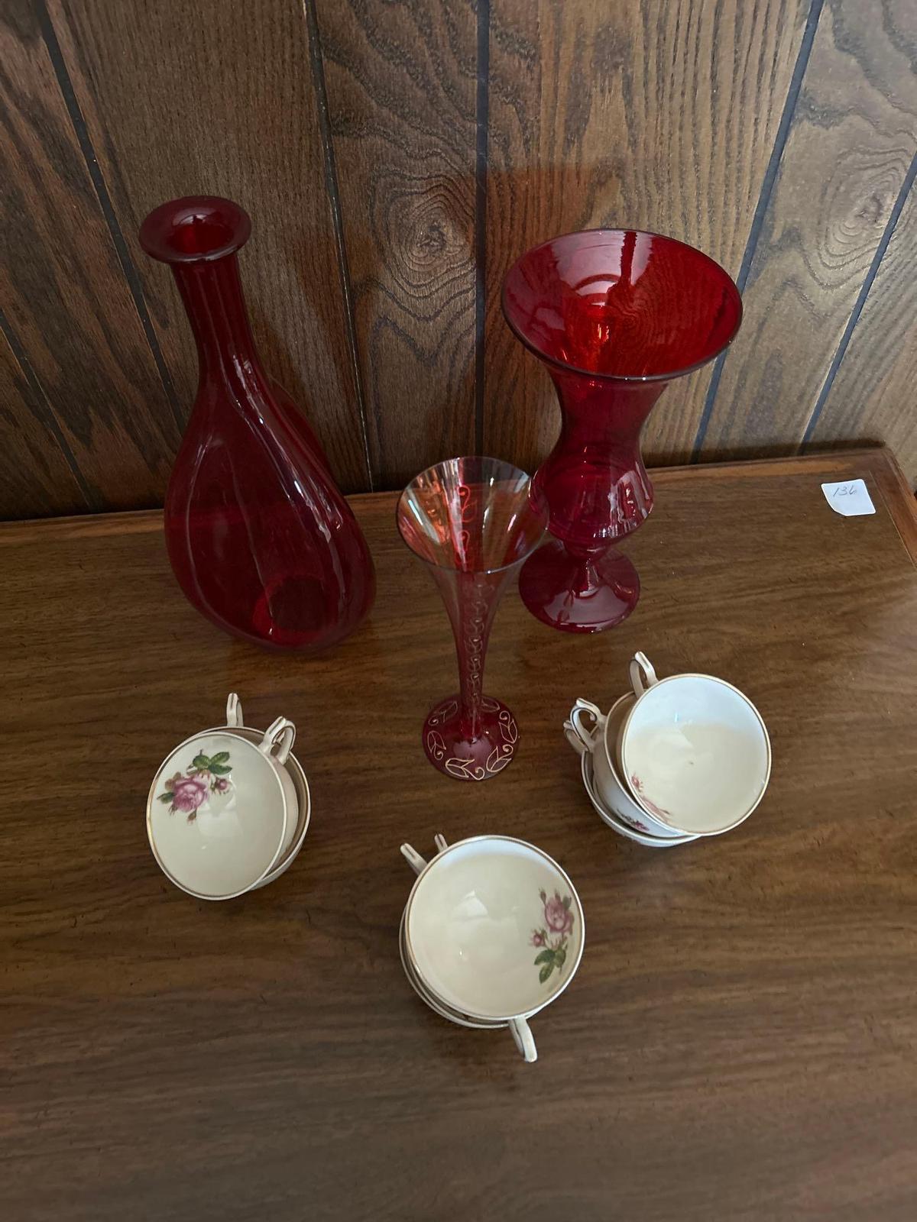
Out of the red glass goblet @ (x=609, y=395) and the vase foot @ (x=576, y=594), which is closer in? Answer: The red glass goblet
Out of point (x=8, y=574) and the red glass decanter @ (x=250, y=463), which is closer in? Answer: The red glass decanter @ (x=250, y=463)
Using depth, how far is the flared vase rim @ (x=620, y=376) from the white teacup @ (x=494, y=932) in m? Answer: 0.298 m
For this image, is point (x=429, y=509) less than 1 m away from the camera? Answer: Yes
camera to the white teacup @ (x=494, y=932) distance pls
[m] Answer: 0.613 m
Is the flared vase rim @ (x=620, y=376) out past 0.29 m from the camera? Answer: Yes
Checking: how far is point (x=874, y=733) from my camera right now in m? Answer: 0.710 m
